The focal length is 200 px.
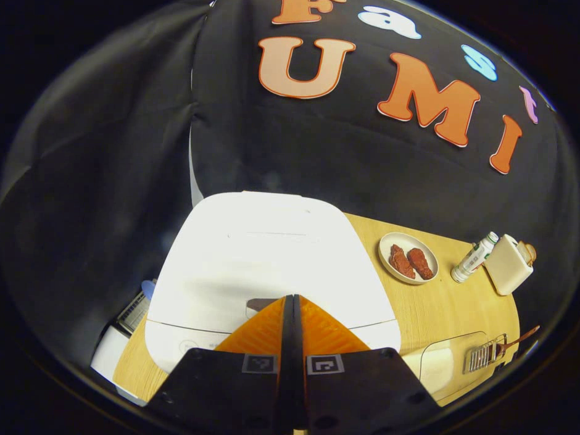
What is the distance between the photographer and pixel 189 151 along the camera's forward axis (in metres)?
0.750

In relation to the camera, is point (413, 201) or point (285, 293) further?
point (413, 201)

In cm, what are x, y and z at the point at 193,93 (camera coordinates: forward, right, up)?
(59.1, -40.1, 58.6)

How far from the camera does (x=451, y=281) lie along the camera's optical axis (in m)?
0.451

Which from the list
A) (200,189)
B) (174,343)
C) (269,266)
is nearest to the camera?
(174,343)

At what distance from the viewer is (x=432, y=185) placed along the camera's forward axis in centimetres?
57.2

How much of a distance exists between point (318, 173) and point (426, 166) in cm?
40.0

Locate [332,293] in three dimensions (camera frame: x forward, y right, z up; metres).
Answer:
(0.174, 0.041, -0.083)

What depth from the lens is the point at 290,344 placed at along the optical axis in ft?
0.266

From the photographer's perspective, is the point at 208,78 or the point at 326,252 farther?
the point at 208,78

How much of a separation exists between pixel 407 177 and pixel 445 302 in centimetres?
49.0

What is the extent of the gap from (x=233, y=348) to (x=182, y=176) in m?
0.862

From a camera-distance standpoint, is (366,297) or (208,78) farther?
(208,78)

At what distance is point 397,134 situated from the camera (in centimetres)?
51.8

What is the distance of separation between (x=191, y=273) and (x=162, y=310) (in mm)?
53

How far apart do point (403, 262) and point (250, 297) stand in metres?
0.447

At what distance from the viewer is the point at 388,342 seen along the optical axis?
4.76 inches

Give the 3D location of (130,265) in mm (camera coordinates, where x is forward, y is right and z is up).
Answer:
(557, -617, -207)

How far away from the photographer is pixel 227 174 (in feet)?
2.815

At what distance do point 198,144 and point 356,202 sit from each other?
0.721m

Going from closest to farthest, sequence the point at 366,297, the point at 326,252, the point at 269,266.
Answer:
1. the point at 366,297
2. the point at 269,266
3. the point at 326,252

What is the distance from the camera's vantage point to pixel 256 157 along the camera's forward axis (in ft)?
2.439

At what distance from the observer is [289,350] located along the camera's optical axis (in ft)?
0.249
